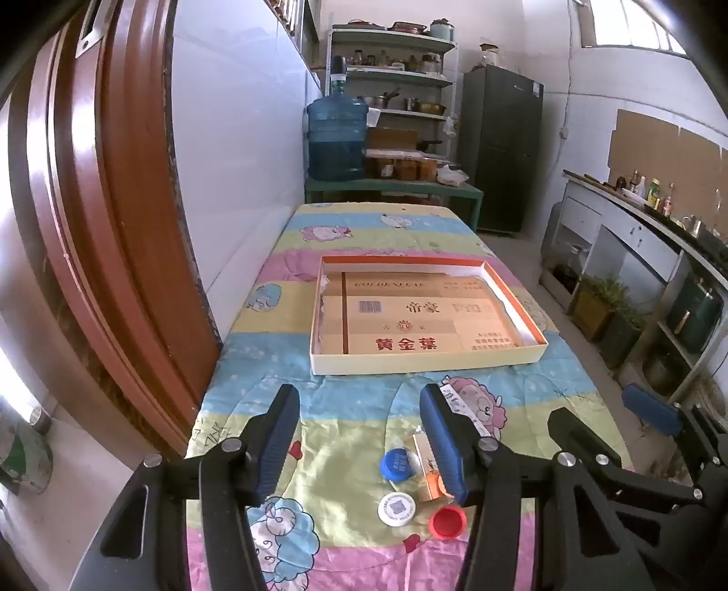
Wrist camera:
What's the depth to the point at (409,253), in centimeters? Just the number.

55.3

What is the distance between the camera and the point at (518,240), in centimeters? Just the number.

211.8

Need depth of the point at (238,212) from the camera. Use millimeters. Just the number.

375

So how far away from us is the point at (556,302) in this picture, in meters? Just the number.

1.372

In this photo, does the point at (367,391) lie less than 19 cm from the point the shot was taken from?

no

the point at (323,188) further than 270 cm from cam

no

